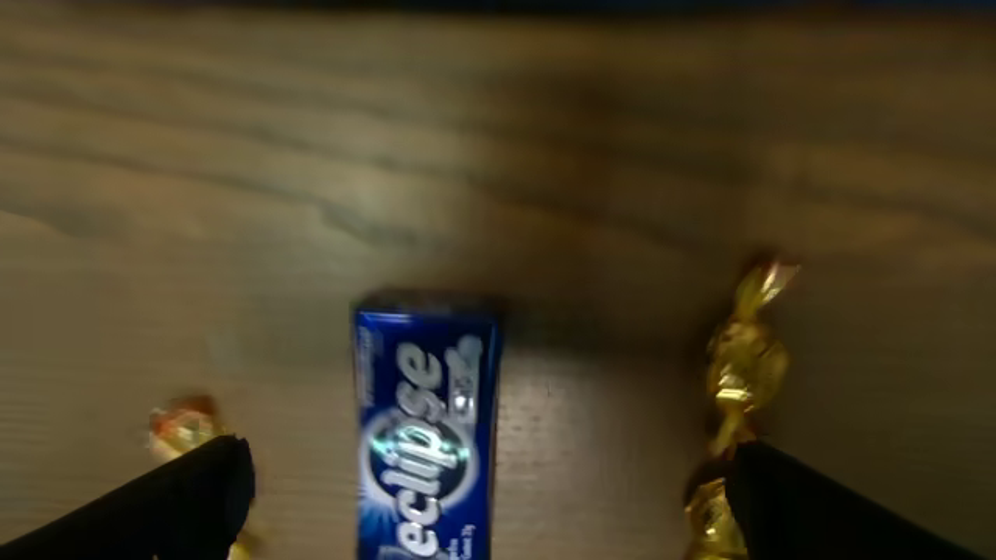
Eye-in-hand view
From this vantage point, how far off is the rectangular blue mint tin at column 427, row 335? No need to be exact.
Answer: 12 cm.
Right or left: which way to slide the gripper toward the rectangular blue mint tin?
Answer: Left.
